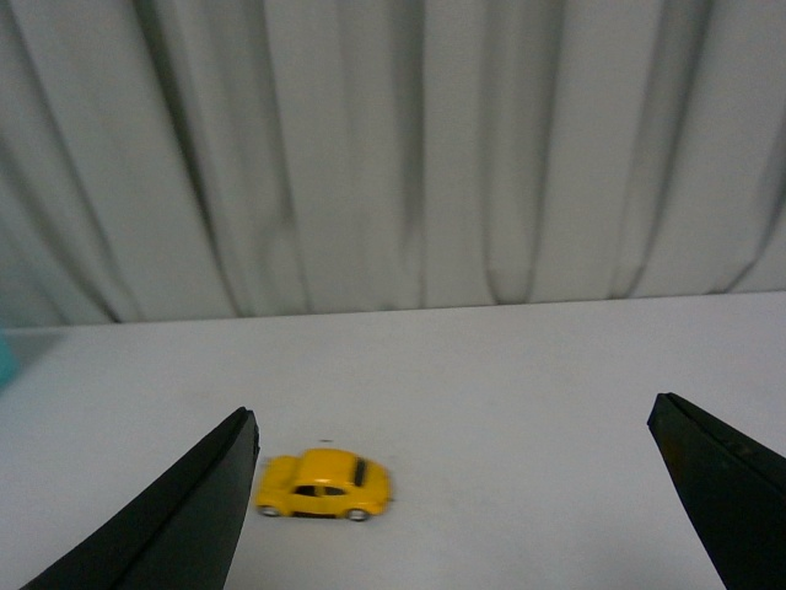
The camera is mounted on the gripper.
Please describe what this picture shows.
A small yellow toy car rests on a white surface in front of pale curtains, with two dark gripper fingers visible at the lower edges.

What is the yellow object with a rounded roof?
A toy car

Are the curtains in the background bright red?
No, the curtains in the background are pale grey.

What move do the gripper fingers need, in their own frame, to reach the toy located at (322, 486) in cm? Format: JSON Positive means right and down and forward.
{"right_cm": -6.0, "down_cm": 22.5, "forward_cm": 16.5}

